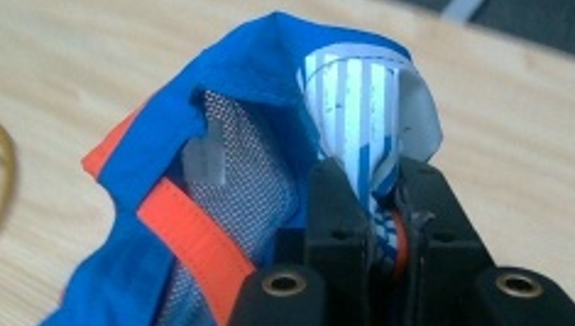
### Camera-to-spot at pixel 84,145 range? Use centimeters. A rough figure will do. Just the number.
30

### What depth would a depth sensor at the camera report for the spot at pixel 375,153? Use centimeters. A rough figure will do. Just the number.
11

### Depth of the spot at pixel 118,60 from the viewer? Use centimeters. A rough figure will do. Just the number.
35

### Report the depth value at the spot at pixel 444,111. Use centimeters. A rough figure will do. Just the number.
31

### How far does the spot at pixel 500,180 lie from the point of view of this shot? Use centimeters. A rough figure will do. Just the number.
27

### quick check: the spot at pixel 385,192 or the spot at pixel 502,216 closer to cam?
spot at pixel 385,192

